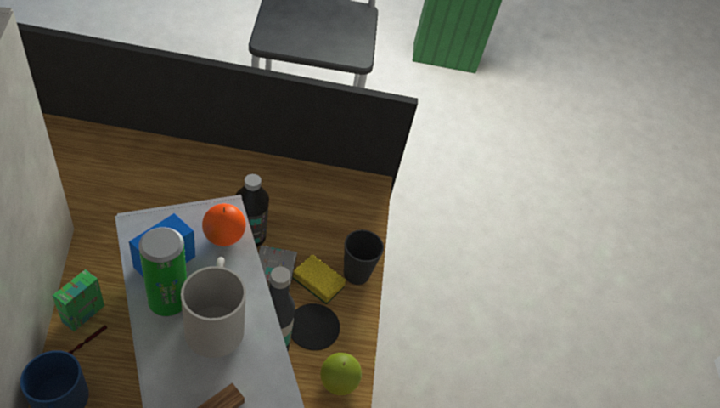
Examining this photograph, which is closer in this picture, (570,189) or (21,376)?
(21,376)

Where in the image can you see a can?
(163,269)

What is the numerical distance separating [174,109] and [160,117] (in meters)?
0.045

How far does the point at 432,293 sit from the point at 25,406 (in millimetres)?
1447

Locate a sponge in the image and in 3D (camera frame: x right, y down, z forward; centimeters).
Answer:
(318, 279), at (-7.9, 14.5, 125.1)

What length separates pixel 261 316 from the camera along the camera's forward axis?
2.949 feet

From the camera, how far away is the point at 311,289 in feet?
4.102

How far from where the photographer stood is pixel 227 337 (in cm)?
82.0

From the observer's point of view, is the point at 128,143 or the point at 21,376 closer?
the point at 21,376

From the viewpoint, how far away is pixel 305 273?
1.255 metres

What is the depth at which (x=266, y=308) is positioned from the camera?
0.909 metres

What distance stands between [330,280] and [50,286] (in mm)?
497

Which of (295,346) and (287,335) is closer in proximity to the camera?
(287,335)

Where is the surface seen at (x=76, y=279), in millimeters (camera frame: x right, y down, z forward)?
(-479, 127, 1100)

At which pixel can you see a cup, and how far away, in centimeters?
[361, 250], 129.3 centimeters

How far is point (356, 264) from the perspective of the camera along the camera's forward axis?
122.5 cm

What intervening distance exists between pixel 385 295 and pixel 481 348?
1.187 feet

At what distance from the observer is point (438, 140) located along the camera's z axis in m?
2.758

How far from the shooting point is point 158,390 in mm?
809

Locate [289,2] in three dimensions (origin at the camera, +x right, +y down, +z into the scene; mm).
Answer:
(-263, -757, 2440)
